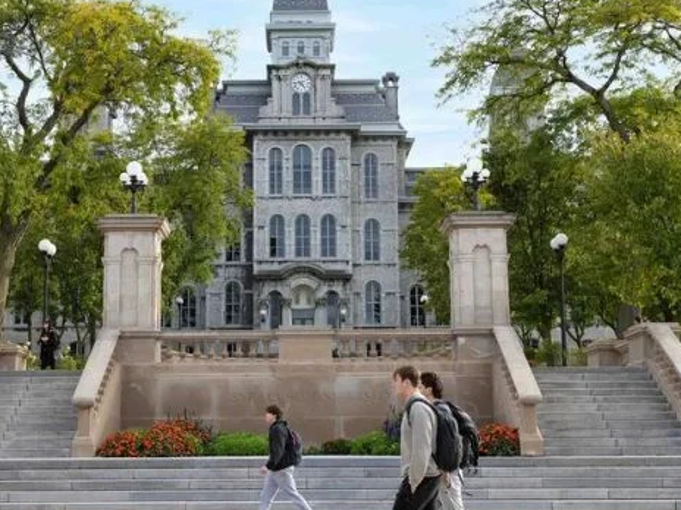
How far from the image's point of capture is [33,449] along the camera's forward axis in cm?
1959

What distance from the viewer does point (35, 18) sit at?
31941mm

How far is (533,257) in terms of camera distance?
39132 mm

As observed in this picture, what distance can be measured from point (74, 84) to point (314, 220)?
40012 millimetres

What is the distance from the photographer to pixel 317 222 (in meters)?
71.8

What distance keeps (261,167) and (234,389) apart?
5046cm

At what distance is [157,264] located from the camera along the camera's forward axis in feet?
77.9

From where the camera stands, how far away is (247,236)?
241 ft

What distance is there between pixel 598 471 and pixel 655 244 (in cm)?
1072

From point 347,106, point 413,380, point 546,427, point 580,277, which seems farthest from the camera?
point 347,106

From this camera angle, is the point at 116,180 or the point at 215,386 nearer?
the point at 215,386

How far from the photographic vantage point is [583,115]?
37.1 meters

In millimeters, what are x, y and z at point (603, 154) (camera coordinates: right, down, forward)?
(7120, -2723, 30829)

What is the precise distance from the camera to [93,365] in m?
20.8

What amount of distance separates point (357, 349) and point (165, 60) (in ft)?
42.5

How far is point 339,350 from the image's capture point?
909 inches

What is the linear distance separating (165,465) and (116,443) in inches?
84.5

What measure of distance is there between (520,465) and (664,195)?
1180 centimetres

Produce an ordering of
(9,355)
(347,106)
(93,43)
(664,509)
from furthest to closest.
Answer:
(347,106), (93,43), (9,355), (664,509)

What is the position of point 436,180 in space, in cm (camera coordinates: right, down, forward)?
(428, -331, 5039)

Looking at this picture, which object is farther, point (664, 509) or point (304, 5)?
point (304, 5)

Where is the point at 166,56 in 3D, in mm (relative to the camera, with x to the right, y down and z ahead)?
(-5109, -5845, 32766)

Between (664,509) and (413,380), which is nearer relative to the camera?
(413,380)
